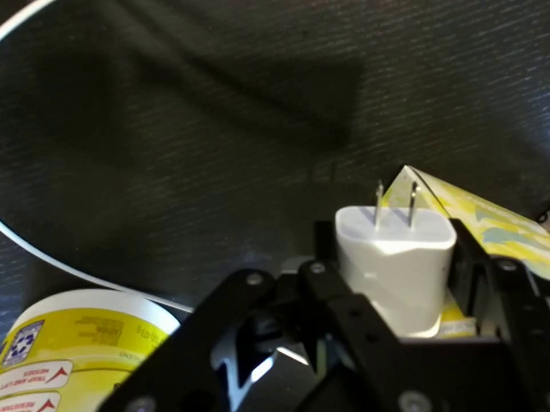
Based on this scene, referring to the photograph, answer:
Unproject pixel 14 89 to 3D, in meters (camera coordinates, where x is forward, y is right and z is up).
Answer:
(0.199, -0.115, 0.052)

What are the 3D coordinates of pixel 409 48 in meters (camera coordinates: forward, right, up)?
(0.199, 0.065, 0.076)

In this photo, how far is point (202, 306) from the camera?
0.355 ft

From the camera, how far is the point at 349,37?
0.194 meters

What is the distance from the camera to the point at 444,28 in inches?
7.65

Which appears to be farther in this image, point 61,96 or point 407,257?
point 61,96

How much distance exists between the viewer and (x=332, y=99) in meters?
0.210

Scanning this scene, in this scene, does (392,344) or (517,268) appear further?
(517,268)

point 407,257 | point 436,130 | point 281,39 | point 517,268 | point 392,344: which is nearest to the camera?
point 392,344

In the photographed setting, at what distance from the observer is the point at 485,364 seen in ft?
0.281

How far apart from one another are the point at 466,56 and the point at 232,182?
0.449ft

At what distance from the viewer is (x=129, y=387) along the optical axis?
0.083 metres

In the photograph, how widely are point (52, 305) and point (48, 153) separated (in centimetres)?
9.0

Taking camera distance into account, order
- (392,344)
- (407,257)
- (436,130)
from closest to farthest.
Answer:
(392,344) → (407,257) → (436,130)

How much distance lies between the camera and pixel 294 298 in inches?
4.67

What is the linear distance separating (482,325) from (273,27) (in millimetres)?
149

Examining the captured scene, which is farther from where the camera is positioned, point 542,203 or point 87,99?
point 542,203

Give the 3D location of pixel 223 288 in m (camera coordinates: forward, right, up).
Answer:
(0.116, -0.014, -0.022)

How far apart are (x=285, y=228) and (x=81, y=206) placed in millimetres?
111

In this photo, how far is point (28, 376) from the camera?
0.695ft

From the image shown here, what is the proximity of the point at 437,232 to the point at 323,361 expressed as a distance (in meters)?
0.068

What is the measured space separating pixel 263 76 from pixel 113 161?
8.8 cm

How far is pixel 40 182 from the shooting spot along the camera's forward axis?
225 millimetres
